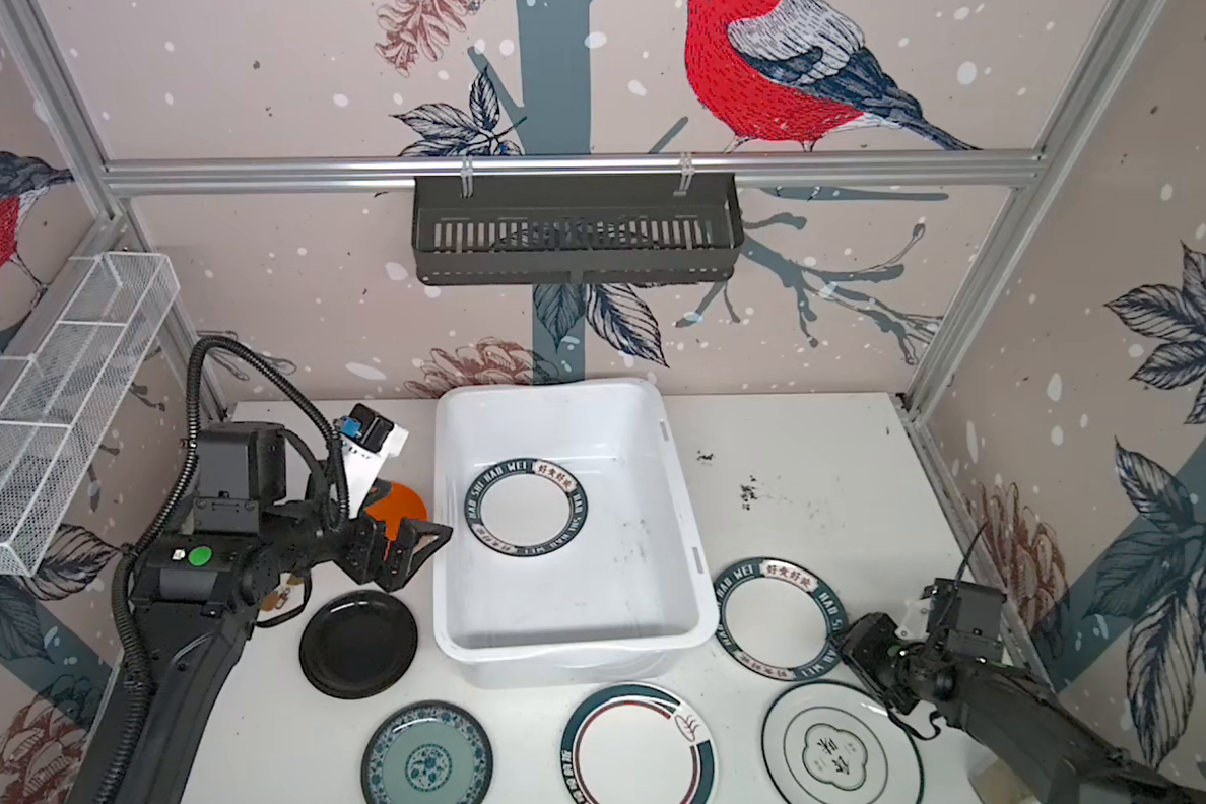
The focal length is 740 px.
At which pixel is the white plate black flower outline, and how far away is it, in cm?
(834, 753), 86.3 cm
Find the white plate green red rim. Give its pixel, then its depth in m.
(639, 759), 0.859 m
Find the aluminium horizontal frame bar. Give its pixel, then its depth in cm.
(845, 162), 92.3 cm
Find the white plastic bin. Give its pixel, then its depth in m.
(567, 555), 1.040 m
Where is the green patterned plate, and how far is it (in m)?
(427, 768), 0.855 m
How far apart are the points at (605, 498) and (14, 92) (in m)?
0.883
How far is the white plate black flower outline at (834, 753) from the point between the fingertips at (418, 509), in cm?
56.6
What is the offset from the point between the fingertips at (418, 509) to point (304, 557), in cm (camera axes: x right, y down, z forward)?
-7.7, 3.4, -12.4
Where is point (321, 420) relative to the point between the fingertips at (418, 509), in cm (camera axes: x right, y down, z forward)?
-6.4, -8.1, -11.8
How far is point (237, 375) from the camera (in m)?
1.240
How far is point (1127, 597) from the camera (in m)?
0.825
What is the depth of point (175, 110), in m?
0.902
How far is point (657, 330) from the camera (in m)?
1.188
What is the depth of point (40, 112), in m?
0.861
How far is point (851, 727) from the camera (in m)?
0.882
